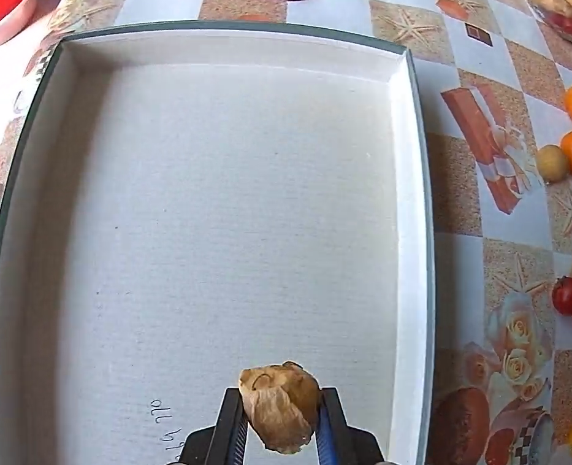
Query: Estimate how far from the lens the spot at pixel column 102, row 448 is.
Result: 15.2 cm
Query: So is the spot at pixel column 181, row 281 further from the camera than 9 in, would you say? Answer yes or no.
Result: no
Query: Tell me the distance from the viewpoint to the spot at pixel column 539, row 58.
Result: 26.8 cm
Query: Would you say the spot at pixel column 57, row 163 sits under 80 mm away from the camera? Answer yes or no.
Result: no
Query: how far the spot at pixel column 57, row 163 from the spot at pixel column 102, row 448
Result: 16.3 cm
